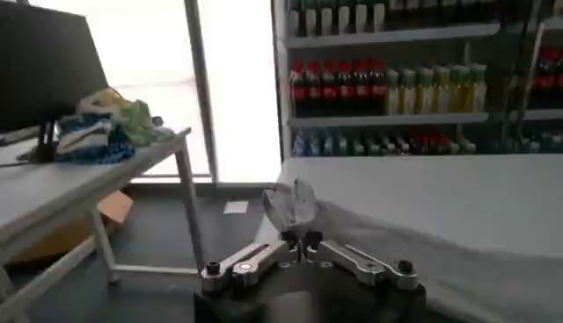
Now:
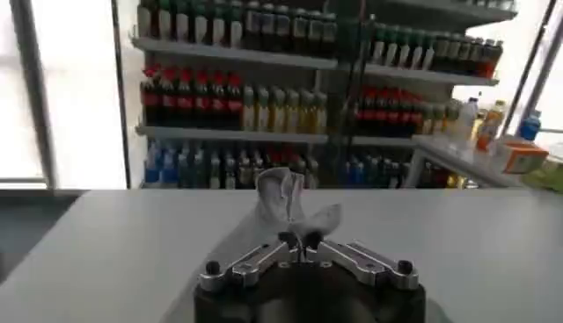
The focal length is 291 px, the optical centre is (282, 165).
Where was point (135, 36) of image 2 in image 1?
[285, 37]
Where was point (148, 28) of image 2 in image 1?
[296, 28]
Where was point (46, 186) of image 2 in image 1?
[211, 180]
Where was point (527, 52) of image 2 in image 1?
out of view
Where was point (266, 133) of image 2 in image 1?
[413, 116]
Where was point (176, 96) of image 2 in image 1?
[322, 88]
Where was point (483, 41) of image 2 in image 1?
out of view
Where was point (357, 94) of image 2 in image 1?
[530, 59]
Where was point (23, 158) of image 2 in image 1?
[194, 157]
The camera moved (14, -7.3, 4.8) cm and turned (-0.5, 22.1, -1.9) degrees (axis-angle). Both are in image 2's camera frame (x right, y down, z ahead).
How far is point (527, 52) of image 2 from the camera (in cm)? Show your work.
Match in image 1: out of view, so can't triangulate
Depth by eye ≈ 214.7 cm
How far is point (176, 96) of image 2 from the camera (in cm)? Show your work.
Match in image 1: (322, 88)
Lens distortion: small
With the camera's turn undone = (322, 88) rotated by (0.5, -22.1, 1.9) degrees = (211, 83)
Parallax in x = 211 - 176 = 35 px
Pixels from centre = 211 - 282 = -71 px
Depth = (focal length · move right - pixels from centre · move ahead) / parallax = (291 · 14 - (-71) · 4.8) / 35 = (4074 - (-340.8)) / 35 = 4414.8 / 35 = 126.1 cm
